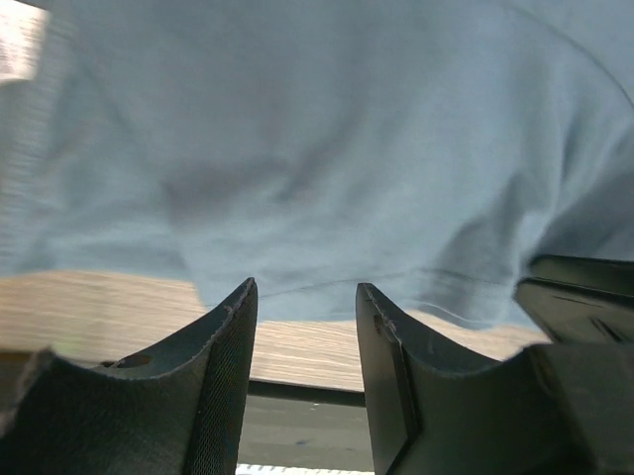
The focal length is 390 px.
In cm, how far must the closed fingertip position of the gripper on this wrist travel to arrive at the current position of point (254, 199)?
5.4

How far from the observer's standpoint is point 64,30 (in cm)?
13.1

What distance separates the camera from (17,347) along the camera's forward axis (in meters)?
0.228

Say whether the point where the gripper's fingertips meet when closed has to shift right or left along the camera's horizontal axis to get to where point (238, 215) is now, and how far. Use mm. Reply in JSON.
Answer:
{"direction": "left", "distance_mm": 34}

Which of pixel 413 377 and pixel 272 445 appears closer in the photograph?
pixel 413 377

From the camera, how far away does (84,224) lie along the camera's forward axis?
0.179 m

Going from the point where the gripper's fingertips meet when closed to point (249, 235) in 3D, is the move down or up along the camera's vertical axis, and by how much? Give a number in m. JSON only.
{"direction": "up", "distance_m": 0.021}

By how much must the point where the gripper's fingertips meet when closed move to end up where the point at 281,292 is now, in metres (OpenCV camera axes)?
(-0.017, 0.011, 0.068)

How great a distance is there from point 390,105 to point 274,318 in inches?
5.39

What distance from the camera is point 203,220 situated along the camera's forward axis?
0.600 feet

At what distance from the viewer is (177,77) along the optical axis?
0.143 metres

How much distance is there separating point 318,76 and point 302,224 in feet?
0.227

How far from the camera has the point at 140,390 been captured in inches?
1.76

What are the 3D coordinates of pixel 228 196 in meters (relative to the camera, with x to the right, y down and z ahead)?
(-0.041, -0.020, 0.176)

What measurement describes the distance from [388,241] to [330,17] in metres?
0.108

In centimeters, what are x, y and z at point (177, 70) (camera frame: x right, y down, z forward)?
(-5.1, -6.2, 14.2)

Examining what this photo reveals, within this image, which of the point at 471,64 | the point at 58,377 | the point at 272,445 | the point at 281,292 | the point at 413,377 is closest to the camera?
the point at 58,377

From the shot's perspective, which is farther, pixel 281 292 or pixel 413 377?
pixel 281 292

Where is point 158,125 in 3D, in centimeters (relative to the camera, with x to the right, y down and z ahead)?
(-6.4, -4.6, 15.4)

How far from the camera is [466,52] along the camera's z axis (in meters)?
0.147

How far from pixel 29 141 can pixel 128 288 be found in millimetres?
86

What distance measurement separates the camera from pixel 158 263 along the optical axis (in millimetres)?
198

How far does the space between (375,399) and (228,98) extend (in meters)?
0.119

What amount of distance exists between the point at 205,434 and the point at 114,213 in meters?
0.136

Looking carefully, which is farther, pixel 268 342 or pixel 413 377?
pixel 268 342

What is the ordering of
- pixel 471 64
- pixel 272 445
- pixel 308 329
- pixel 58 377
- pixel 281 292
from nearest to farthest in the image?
pixel 58 377
pixel 471 64
pixel 281 292
pixel 308 329
pixel 272 445

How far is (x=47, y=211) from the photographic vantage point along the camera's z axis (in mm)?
173
